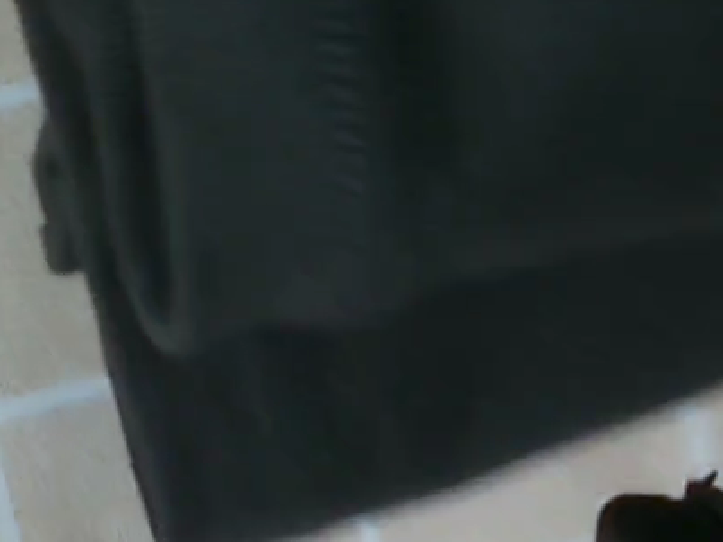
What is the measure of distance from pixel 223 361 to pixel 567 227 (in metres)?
0.044

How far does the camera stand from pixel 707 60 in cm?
17.4

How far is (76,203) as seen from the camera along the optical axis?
0.184 meters

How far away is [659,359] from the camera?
0.217m

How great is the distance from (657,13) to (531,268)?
0.140ft

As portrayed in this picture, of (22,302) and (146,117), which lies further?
(22,302)

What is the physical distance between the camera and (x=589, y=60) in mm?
169

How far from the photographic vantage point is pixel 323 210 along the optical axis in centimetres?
16.5

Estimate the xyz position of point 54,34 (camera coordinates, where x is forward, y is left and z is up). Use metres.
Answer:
(0.180, 0.034, 0.027)

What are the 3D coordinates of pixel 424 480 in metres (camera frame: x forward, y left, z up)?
(0.212, -0.008, -0.027)

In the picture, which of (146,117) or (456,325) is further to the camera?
(456,325)

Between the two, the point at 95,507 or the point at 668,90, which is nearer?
the point at 668,90

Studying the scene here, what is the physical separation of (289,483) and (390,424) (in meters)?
0.015

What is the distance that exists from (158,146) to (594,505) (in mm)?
101

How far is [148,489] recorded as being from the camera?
20.1 cm

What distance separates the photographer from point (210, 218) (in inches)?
6.46

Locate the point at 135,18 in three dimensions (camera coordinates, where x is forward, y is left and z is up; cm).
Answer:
(16.8, 2.3, 2.7)

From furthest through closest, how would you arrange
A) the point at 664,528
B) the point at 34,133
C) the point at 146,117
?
1. the point at 34,133
2. the point at 146,117
3. the point at 664,528

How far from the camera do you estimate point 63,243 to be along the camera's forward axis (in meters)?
0.195

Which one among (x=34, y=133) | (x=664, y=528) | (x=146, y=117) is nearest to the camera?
(x=664, y=528)

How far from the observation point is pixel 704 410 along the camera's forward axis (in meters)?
0.240
